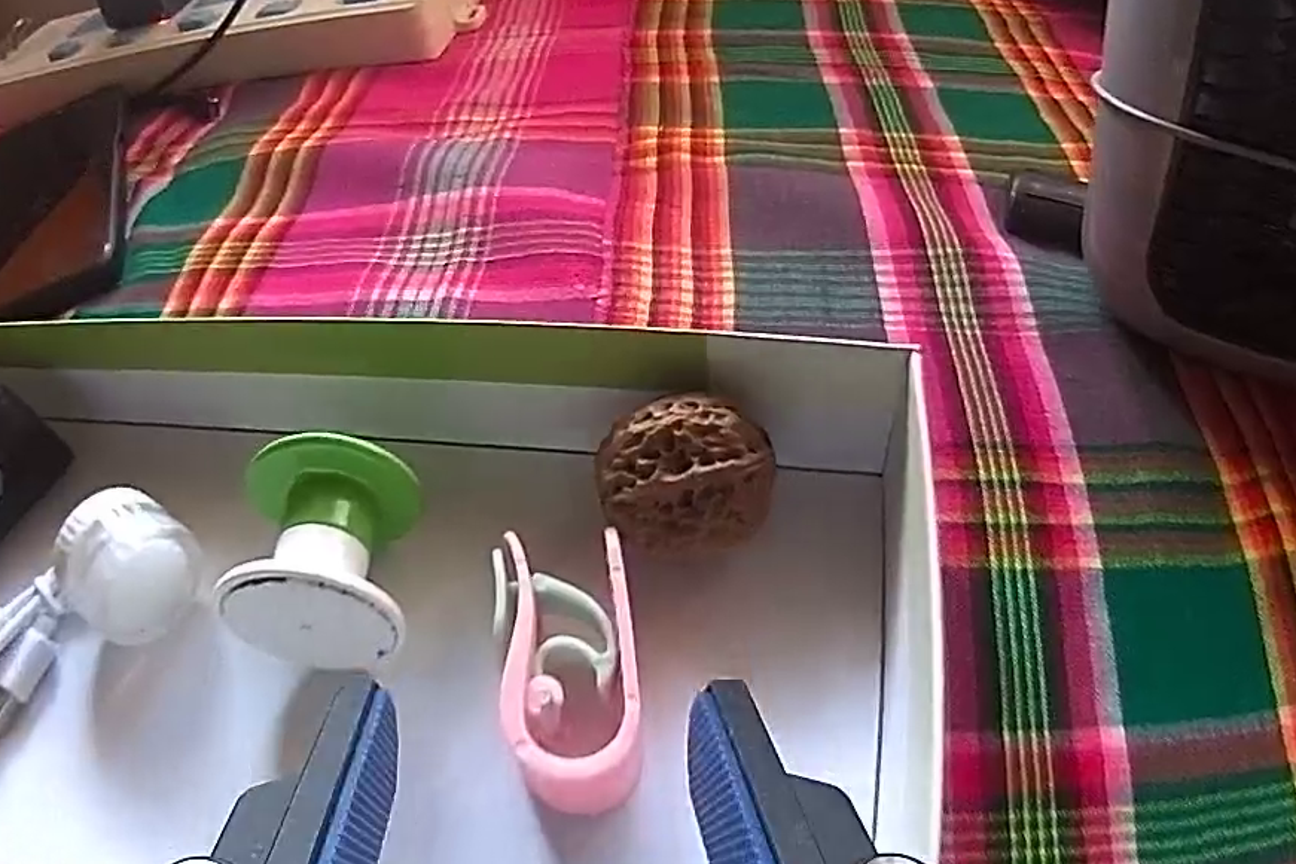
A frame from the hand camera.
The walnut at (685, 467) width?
about 3.1 cm
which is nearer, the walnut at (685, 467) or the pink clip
the pink clip
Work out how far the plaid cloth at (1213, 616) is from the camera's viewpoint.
about 14.2 cm
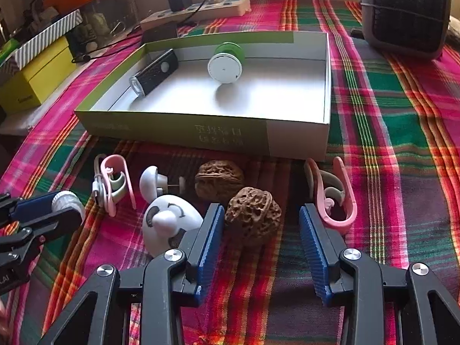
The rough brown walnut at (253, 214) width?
about 2.8 cm
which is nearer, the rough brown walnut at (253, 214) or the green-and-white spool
the rough brown walnut
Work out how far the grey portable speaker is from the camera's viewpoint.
about 19.4 cm
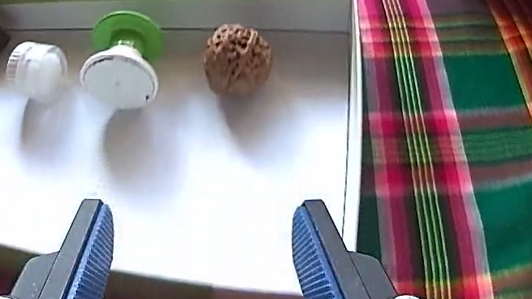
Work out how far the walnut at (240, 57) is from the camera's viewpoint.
about 20.4 cm
